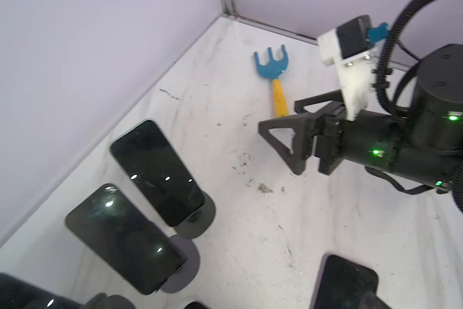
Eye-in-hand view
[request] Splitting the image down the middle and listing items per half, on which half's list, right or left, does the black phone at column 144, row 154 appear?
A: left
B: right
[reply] A: left
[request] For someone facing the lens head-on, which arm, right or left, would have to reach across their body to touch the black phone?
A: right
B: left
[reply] B: left
